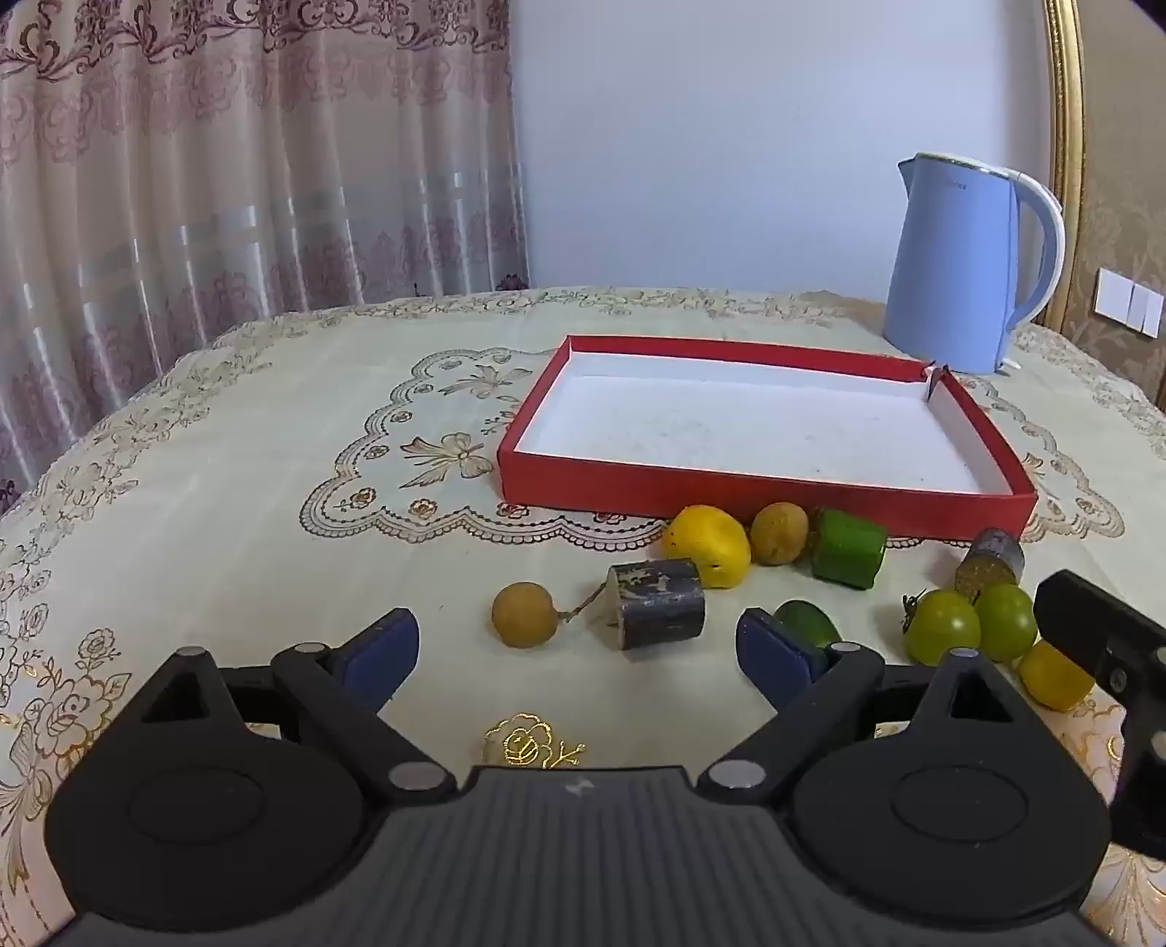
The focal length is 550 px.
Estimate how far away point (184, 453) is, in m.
0.376
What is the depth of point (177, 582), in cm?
24.9
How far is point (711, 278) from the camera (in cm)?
124.9
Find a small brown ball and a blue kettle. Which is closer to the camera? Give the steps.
Small brown ball: at (524, 616), depth ≈ 21.2 cm
Blue kettle: at (953, 310), depth ≈ 45.4 cm
Comparison: 21.2 < 45.4
Answer: small brown ball
